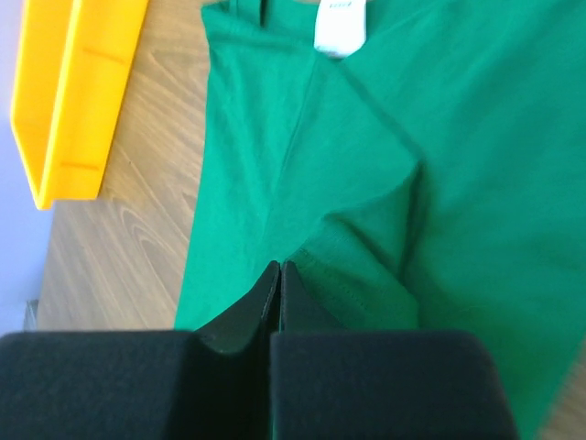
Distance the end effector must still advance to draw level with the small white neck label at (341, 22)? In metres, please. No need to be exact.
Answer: Measured along the approach axis, the fingertips are short of the small white neck label at (341, 22) by 0.11 m.
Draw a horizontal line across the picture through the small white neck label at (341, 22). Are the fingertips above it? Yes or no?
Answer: No.
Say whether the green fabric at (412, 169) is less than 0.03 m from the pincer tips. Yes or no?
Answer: No
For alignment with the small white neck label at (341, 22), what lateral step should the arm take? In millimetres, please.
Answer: To be in line with the small white neck label at (341, 22), the fingertips should slide 28 mm to the right.
